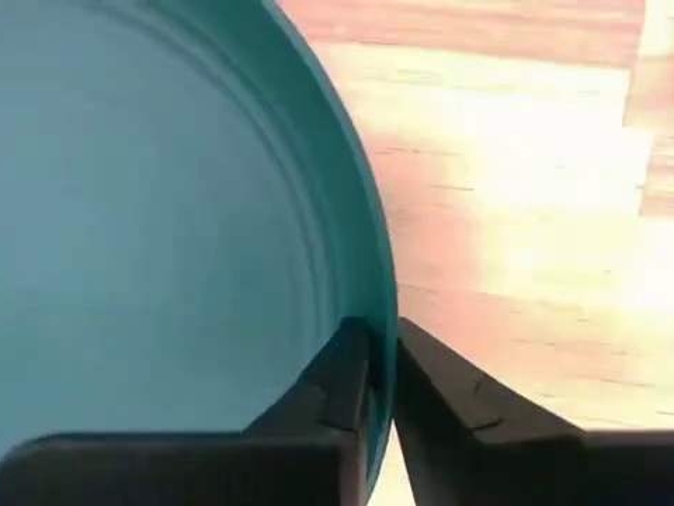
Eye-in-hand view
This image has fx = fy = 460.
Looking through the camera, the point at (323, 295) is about 115 mm away.
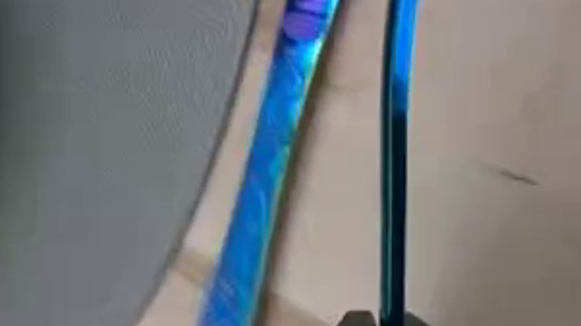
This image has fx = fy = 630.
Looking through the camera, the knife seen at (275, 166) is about 133 mm away.
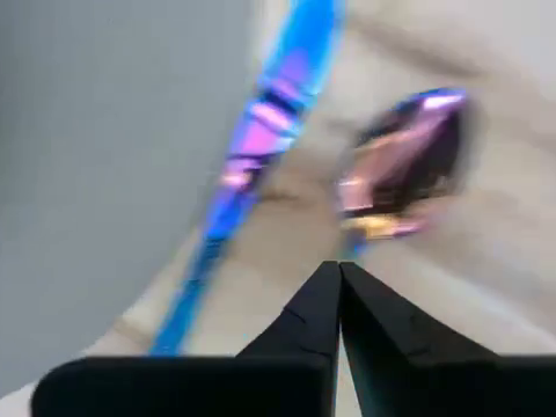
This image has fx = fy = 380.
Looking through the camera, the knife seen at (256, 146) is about 157 mm away.
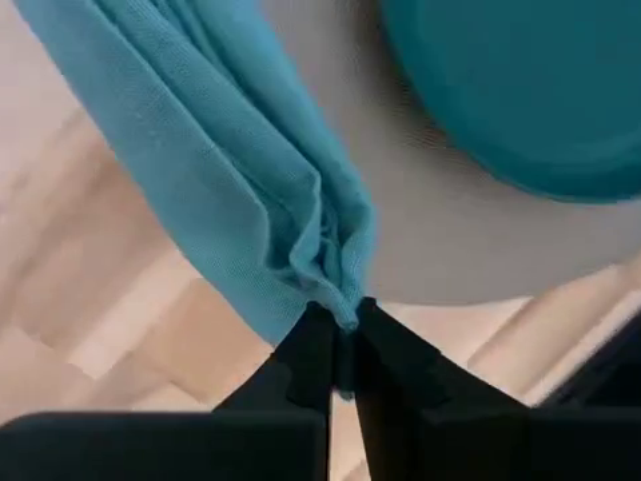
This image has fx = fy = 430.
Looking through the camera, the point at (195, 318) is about 196 mm away.
